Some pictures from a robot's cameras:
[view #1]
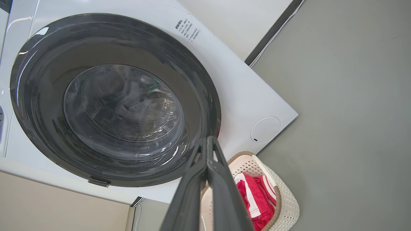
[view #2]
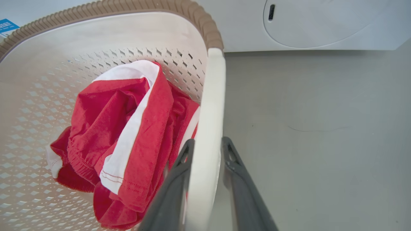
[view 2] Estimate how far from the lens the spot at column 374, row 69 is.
20.6 centimeters
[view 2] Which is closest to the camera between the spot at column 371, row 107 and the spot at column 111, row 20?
the spot at column 111, row 20
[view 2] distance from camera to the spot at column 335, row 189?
18.8 centimeters
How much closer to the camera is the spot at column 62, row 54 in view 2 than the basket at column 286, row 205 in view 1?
18.8 centimeters
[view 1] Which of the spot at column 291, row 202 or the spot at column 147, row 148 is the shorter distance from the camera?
the spot at column 291, row 202
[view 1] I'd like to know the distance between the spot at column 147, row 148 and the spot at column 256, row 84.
40.4 centimeters
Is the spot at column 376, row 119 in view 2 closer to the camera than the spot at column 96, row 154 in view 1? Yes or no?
yes
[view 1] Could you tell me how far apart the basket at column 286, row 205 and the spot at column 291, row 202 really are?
4.0 centimeters
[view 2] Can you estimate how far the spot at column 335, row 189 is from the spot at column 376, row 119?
10.7 centimeters
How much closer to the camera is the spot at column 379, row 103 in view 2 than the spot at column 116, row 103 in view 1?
24.6 centimeters
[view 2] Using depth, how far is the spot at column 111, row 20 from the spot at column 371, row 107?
31.9 centimeters
